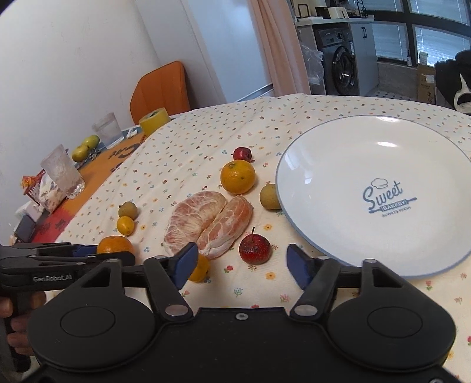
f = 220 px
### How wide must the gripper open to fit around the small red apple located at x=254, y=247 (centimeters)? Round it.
Something like 3 centimeters.

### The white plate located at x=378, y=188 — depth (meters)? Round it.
It's 0.19 meters away.

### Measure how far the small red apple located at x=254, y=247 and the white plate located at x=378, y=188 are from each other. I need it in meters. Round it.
Estimated: 0.14 meters.

